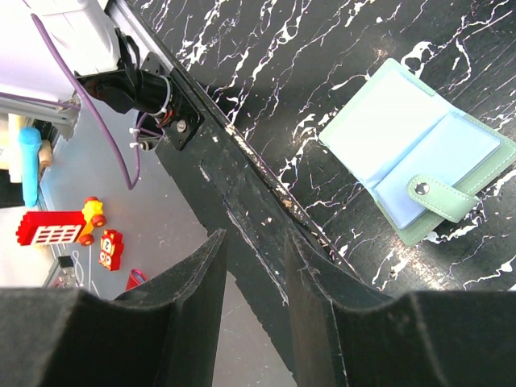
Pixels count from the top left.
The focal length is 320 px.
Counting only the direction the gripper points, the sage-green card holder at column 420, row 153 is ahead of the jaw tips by 12.4 cm.
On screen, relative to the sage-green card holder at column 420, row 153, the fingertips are lower.
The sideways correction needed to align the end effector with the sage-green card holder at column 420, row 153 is 14.2 cm right.
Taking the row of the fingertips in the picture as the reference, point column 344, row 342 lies below it.
